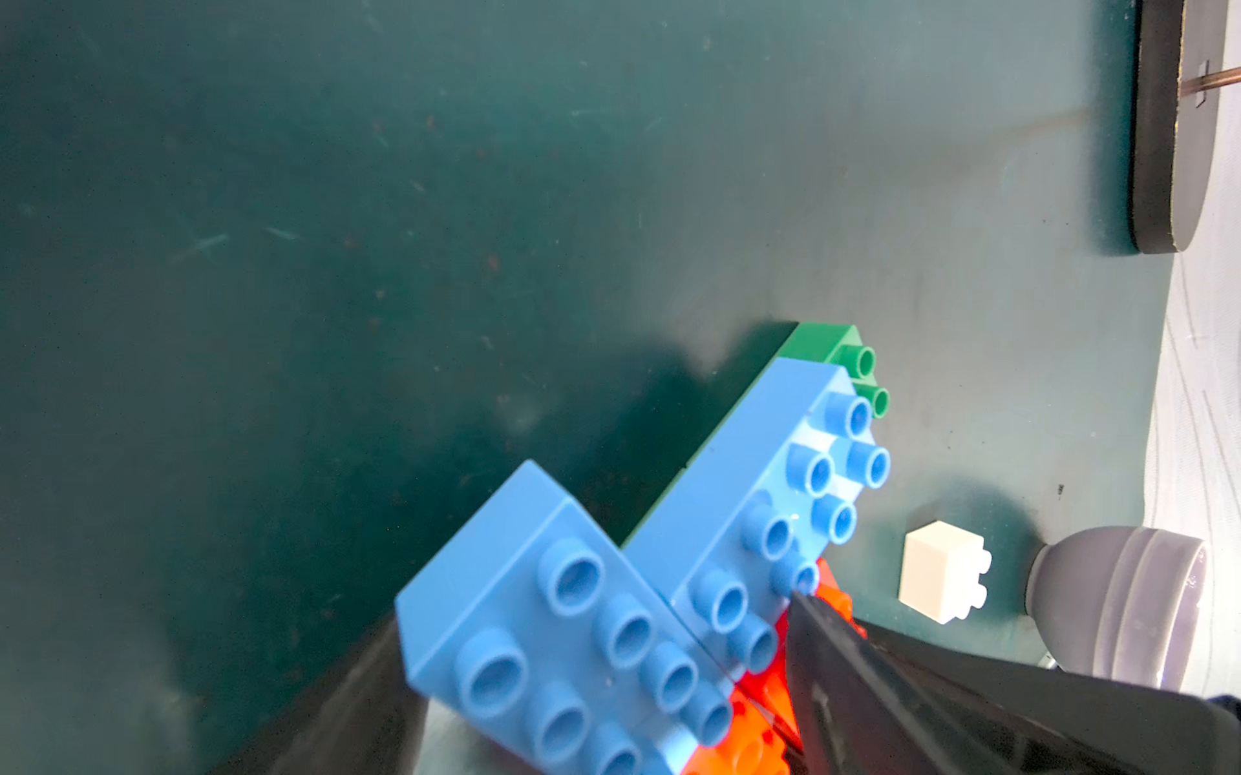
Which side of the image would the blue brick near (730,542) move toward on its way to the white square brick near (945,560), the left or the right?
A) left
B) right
B
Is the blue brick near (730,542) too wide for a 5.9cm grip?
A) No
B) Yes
A
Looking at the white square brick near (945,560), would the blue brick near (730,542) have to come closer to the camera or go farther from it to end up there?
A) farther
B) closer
A
